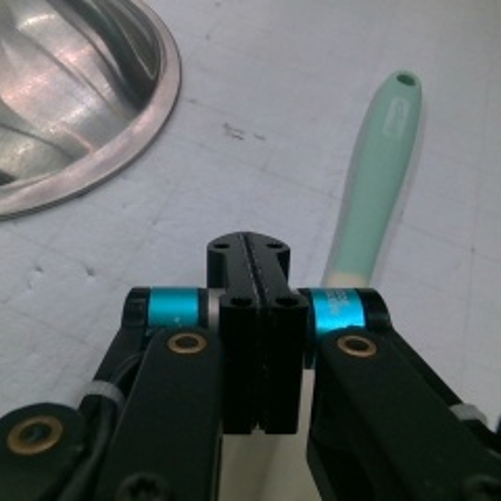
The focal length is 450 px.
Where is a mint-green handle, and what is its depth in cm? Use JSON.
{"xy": [389, 130], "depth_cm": 16.8}
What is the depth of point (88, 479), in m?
0.051
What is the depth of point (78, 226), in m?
0.135
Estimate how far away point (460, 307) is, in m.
0.133
